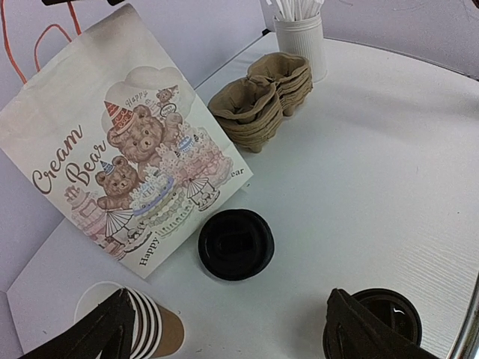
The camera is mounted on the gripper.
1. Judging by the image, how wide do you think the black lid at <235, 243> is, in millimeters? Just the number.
99
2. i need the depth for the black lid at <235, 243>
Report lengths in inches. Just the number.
12.4
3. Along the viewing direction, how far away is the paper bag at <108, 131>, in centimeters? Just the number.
25.2
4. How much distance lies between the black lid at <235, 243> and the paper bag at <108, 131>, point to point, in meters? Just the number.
0.202
